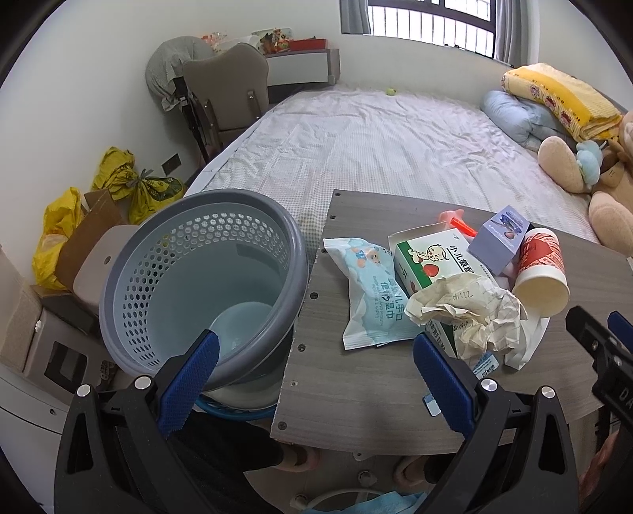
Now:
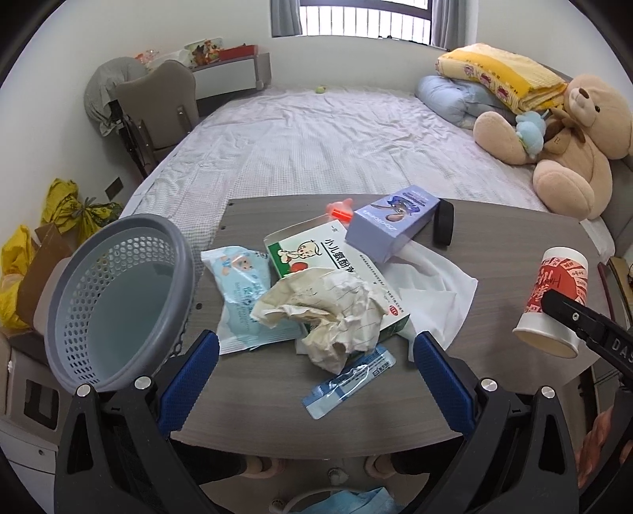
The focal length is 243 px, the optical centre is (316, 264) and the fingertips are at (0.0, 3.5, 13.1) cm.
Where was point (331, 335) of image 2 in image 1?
[487, 334]
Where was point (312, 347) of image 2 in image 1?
[466, 345]
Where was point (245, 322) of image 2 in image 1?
[380, 317]
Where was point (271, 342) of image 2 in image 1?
[399, 339]
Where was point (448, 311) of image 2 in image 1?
[536, 326]
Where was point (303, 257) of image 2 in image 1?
[433, 260]
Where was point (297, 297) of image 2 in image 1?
[452, 297]
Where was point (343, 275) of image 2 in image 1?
[489, 282]
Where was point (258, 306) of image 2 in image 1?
[412, 303]
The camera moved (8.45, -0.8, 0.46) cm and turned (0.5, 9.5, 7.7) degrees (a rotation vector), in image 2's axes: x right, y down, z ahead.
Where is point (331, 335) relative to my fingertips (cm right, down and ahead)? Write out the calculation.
Same point in image 1: (487, 334)
Lens distortion: too large to triangulate
Estimated depth ~ 13.9 cm
Right of the camera = (x - centre x) * depth / focal length = (331 - 316) * 13.9 / 243 = 0.9 cm
Down from the camera = (y - centre y) * depth / focal length = (335 - 264) * 13.9 / 243 = 4.1 cm
Offset = (right, down, depth) - fingertips = (0.9, 4.1, 13.9) - (0.0, 3.5, 13.1) = (0.9, 0.6, 0.8) cm
Between the fingers? maybe
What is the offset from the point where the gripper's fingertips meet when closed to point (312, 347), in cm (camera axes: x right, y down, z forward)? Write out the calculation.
Same point in image 1: (466, 345)
Lens distortion: too large to triangulate
Estimated depth ~ 14.2 cm
Right of the camera ~ -0.2 cm
Down from the camera ~ 5.1 cm
Offset = (right, down, depth) - fingertips = (-0.2, 5.1, 14.2) - (0.0, 3.5, 13.1) = (-0.2, 1.6, 1.1) cm
Between the fingers? no
